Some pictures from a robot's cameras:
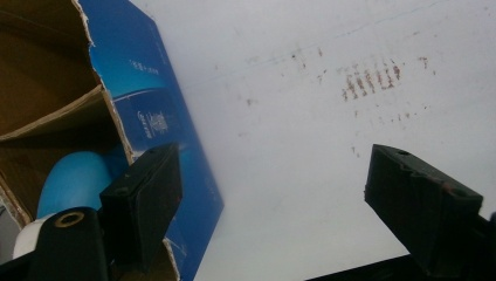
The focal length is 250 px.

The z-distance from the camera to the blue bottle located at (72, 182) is 16.5 centimeters.
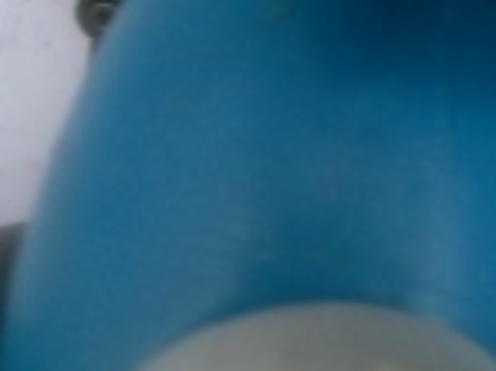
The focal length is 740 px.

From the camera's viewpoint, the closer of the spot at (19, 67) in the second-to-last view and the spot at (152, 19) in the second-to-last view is the spot at (19, 67) in the second-to-last view.
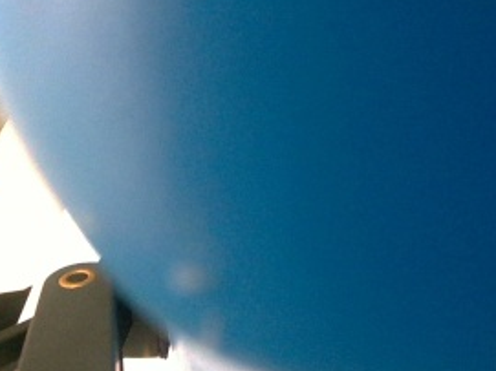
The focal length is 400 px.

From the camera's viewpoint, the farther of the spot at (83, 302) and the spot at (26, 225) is the spot at (26, 225).
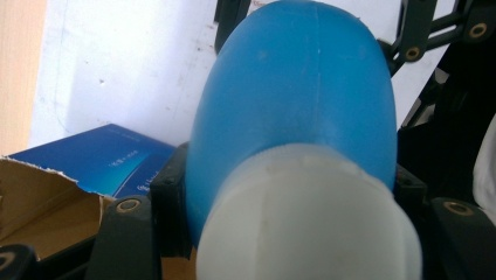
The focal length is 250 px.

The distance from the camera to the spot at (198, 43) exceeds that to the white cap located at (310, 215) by 28.0 centimeters.
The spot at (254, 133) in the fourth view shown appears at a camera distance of 7.6 centimeters.
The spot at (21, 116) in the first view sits 20.3 centimeters from the camera.
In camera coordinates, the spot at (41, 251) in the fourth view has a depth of 25.5 centimeters.
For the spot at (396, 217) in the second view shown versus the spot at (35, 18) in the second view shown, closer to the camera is the spot at (396, 217) in the second view shown.
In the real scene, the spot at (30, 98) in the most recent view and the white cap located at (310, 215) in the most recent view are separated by 49.3 centimeters, point to point.
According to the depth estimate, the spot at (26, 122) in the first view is 20.5 centimeters from the camera.
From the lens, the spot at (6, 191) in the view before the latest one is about 123.3 centimeters away.
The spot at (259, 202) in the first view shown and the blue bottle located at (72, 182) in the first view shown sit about 22.0 centimeters from each other.
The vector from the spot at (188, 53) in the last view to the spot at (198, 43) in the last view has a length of 2.0 centimeters.
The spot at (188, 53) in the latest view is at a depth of 34.1 centimeters.
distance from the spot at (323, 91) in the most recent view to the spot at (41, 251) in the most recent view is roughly 32.0 centimeters
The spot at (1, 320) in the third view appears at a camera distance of 42.3 centimeters.
